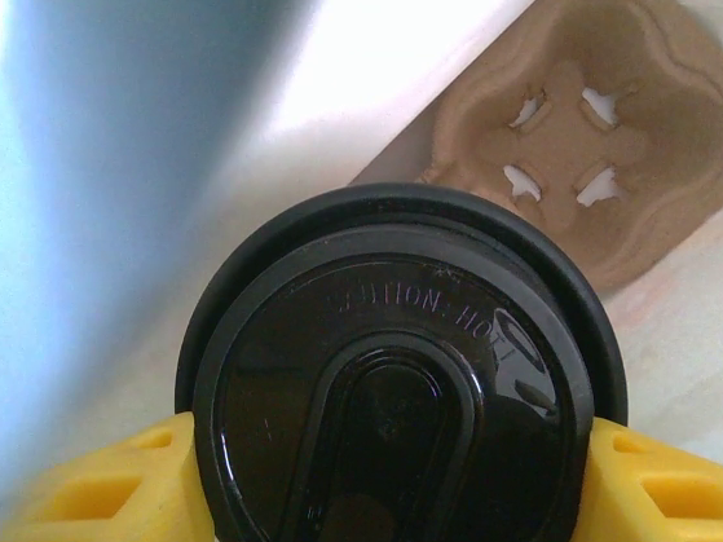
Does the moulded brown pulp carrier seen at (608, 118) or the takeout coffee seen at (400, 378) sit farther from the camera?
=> The moulded brown pulp carrier.
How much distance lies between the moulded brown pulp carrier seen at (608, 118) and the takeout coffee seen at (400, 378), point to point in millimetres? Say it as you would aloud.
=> One hundred eighty-five millimetres.
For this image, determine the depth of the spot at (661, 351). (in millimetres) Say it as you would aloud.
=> Two hundred forty-three millimetres.
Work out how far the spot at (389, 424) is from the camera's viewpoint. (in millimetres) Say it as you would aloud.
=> Eighty-six millimetres.
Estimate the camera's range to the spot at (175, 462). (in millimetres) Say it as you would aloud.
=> Seventy-six millimetres.
